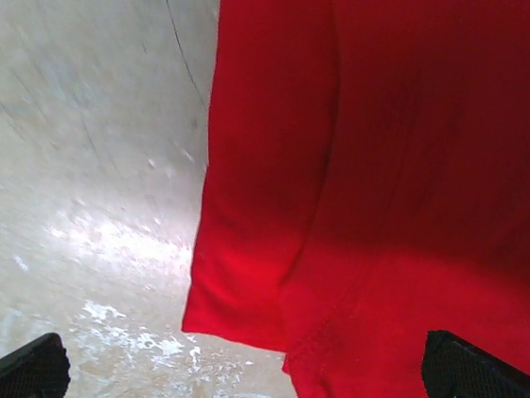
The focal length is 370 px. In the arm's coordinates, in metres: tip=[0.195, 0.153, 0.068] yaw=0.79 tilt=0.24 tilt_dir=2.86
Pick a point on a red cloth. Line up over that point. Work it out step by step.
Red cloth: at (372, 218)
Going straight down, the gripper lands at: (260, 275)
Offset right in the image ≈ 0.040 m
Offset up in the image ≈ 0.023 m
Image right, in the arm's axes = (cos(yaw), sin(yaw)) = (cos(0.79), sin(0.79)) = (0.704, 0.710)
Image up, in the arm's axes = (-sin(yaw), cos(yaw)) = (-0.710, 0.704)
Move = offset right * image right + offset up * image up = 0.040 * (0.704, 0.710) + 0.023 * (-0.710, 0.704) = (0.012, 0.045) m
New position = tip + move = (0.195, 0.153) + (0.012, 0.045) = (0.207, 0.198) m
Distance to move = sqrt(0.012^2 + 0.045^2) = 0.047 m
Lined up before moving (within 0.02 m)? 0.047 >= 0.02, so no
